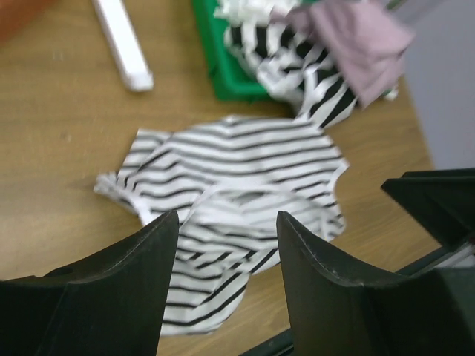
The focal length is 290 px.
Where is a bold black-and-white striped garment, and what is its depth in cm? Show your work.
Pixel: (297, 70)
Edge pixels: (248, 22), (343, 118)
Span in pixels = sqrt((343 - 248)^2 + (118 - 22)^2) = 135 px
Actual span ≈ 20.3 cm
Distance = focal length * actual span / span in pixels = 290 * 20.3 / 135 = 43.6 cm
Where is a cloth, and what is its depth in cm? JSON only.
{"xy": [233, 170], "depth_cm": 39.2}
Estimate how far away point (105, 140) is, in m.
0.347
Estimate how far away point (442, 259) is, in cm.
62.7
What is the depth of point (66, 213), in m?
0.311
